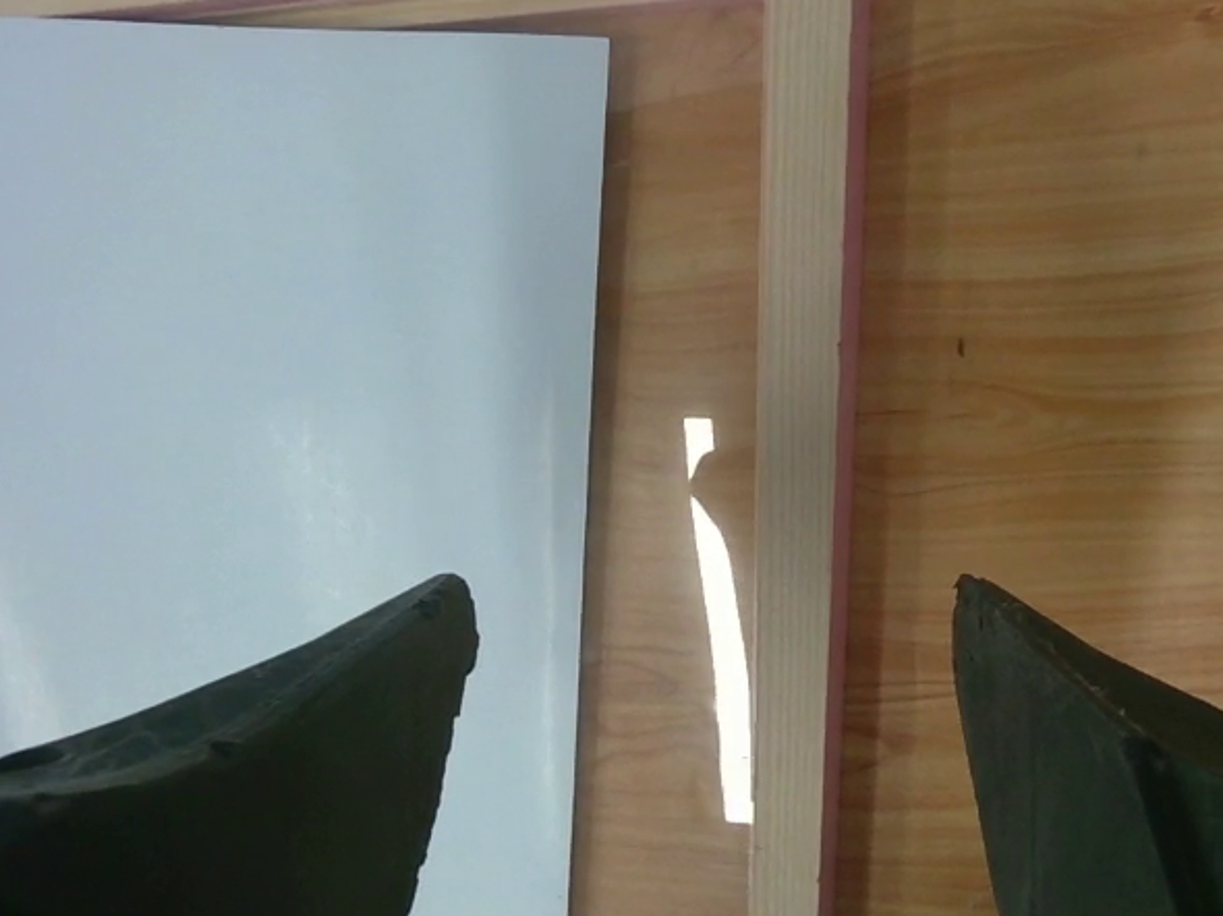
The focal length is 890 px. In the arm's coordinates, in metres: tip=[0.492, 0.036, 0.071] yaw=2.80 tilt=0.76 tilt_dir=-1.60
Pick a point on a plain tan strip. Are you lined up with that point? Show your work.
Plain tan strip: pixel (799, 115)
Going straight down, the gripper lands at: (778, 536)
Gap right in the image ≈ 0.005 m
Gap up in the image ≈ 0.088 m
Image right, in the arm's axes = (cos(yaw), sin(yaw)) = (cos(2.80), sin(2.80)) = (-0.942, 0.335)
Image up, in the arm's axes = (-sin(yaw), cos(yaw)) = (-0.335, -0.942)
Move = gap right * image right + gap up * image up = 0.005 * (-0.942, 0.335) + 0.088 * (-0.335, -0.942) = (-0.034, -0.081) m
New position = tip + move = (0.492, 0.036) + (-0.034, -0.081) = (0.458, -0.045) m
Distance to move = sqrt((-0.034)^2 + (-0.081)^2) = 0.088 m
Lined up (within 0.02 m)? 0.088 >= 0.02, so no
